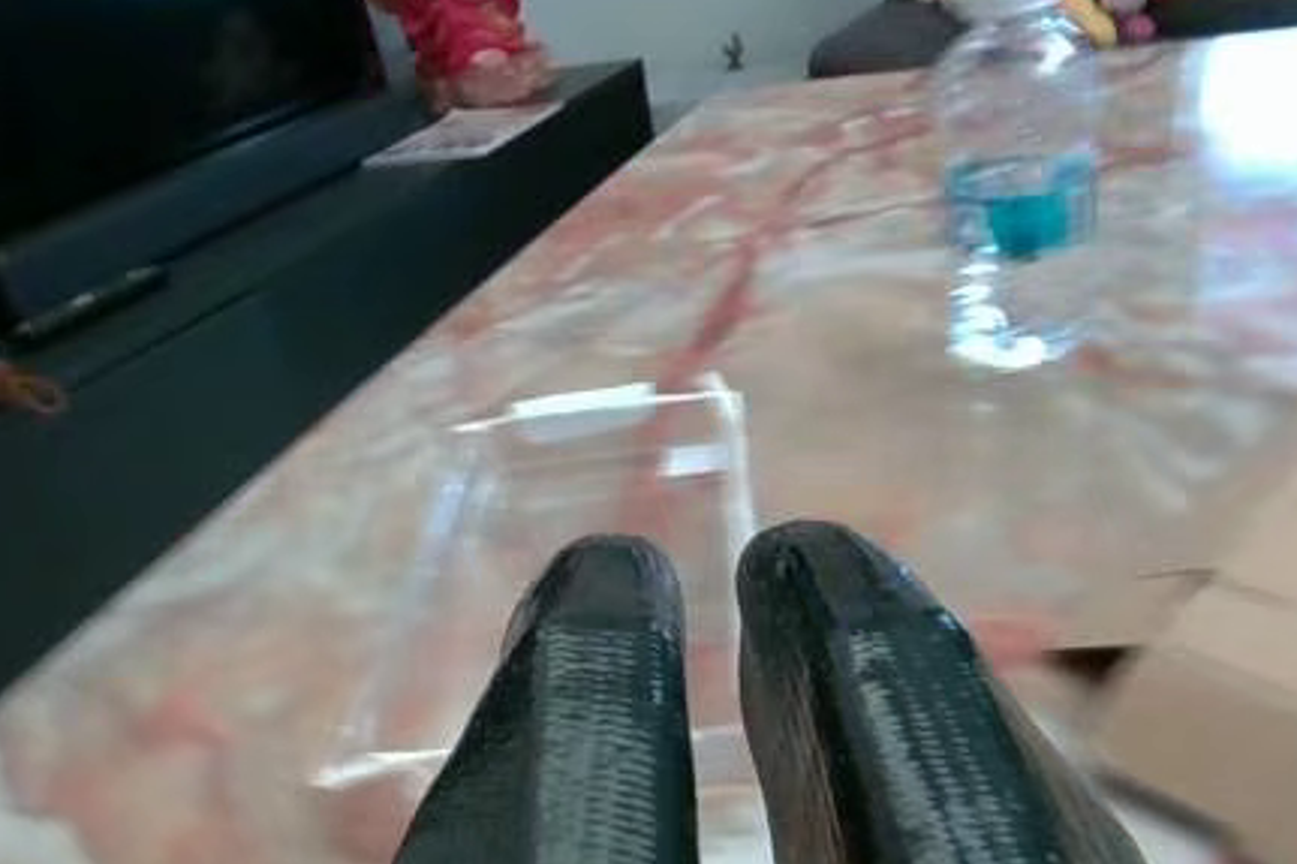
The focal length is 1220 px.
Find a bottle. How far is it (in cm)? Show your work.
Pixel: (1018, 100)
Edge pixels: (946, 158), (1096, 158)
Size in pixels = 1096 - 946 = 150 px
Real size ≈ 4.8 cm
Distance from the camera = focal length · real size / size in pixels = 1220 · 4.8 / 150 = 39.0 cm
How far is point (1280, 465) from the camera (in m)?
0.330
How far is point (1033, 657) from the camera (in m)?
0.288
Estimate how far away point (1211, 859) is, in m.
0.230
